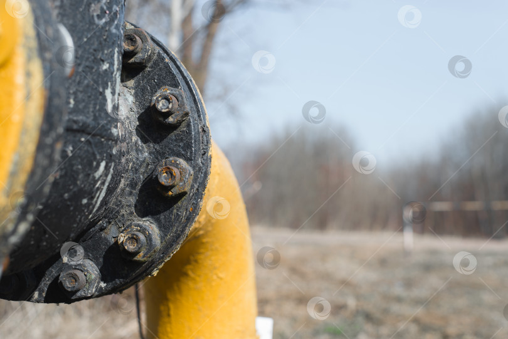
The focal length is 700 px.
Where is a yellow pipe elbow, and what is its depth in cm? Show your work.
Pixel: (209, 270)
Endpoints: (190, 338), (227, 161)
Size in pixels = √((227 - 190)² + (338 - 161)²) = 181 px
Physical size ≈ 23.7 cm
Depth = focal length · physical size / size in pixels = 700 · 23.7 / 181 = 91.7 cm
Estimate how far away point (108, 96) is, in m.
0.62
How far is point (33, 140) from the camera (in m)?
0.55
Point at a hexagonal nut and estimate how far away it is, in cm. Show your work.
Pixel: (139, 240)
Endpoints: (122, 255), (155, 225)
Size in pixels = √((155 - 122)² + (255 - 225)²) = 45 px
Physical size ≈ 4.4 cm
Depth = focal length · physical size / size in pixels = 700 · 4.4 / 45 = 68.4 cm
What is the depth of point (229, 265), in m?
0.94
